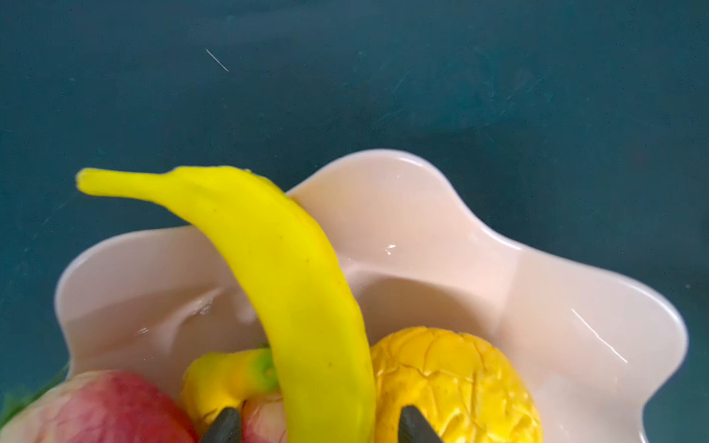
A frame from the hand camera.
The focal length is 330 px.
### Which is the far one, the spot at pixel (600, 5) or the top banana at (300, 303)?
the spot at pixel (600, 5)

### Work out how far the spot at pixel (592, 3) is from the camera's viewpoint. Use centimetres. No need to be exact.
18 centimetres

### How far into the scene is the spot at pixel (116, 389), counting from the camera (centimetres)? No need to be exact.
9 centimetres

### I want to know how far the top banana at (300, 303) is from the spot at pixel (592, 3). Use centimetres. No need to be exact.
19 centimetres

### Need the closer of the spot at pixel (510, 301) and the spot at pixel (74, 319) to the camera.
the spot at pixel (74, 319)

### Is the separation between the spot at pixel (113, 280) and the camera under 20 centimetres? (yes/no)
yes

